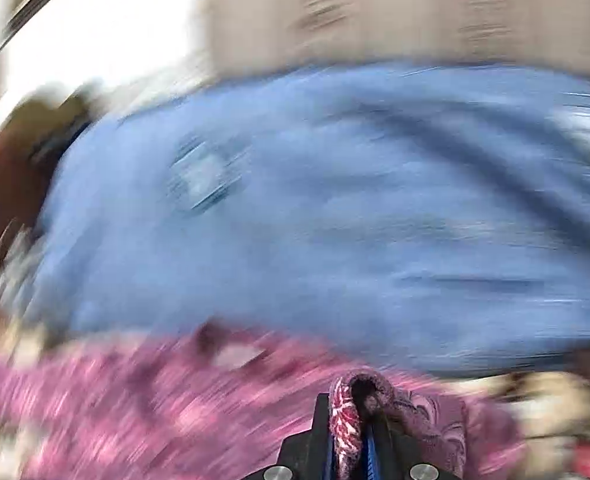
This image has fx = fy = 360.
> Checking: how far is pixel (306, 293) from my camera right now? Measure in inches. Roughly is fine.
18in
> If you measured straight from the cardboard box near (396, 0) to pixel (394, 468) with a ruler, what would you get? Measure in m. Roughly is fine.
0.61m
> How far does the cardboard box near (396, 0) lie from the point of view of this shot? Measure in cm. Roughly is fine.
47cm
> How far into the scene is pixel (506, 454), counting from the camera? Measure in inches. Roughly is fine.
10in
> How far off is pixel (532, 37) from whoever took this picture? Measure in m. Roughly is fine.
0.40m
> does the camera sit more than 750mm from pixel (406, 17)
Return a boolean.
false
